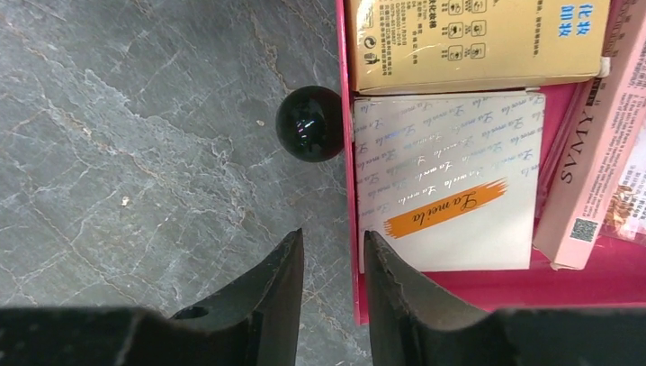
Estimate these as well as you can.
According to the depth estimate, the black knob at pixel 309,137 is 15.1 cm from the camera.
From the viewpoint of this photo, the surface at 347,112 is 13.5 cm away.
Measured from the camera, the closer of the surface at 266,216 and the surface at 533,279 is the surface at 533,279.
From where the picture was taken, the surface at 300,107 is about 15.2 cm away.
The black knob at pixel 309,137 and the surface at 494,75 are 7.1 cm apart.
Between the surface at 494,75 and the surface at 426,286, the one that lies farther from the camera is the surface at 494,75.
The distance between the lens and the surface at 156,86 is 18.1 cm.
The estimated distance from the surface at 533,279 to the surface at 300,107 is 13.1 cm.
